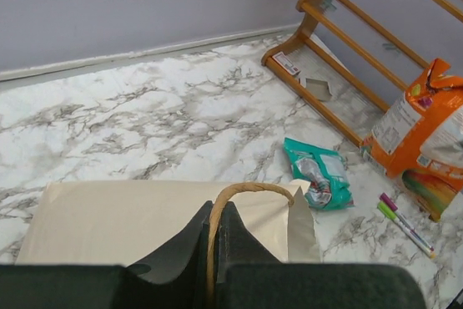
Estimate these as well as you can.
The fingertips would draw even with the bag near (429, 142) after a forward move of 15.3 cm.
To line the gripper up with the bag near (429, 142), it needs to move 21.3 cm right.
